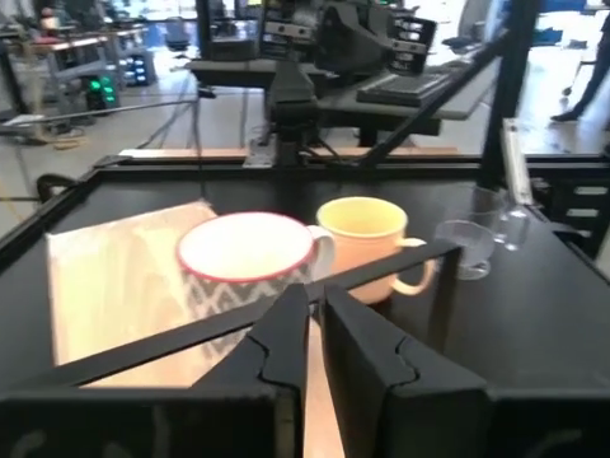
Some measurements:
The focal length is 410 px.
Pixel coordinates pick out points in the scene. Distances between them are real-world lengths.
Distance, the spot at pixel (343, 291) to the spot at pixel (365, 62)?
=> Close to 32.2 cm.
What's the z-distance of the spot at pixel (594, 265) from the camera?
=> Looks like 50.4 cm.
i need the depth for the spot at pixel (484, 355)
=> Roughly 37.4 cm from the viewpoint.
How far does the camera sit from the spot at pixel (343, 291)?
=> I'd say 10.0 cm.
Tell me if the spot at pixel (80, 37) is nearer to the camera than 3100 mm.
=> nope
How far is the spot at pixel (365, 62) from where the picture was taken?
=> Estimated at 37.4 cm.
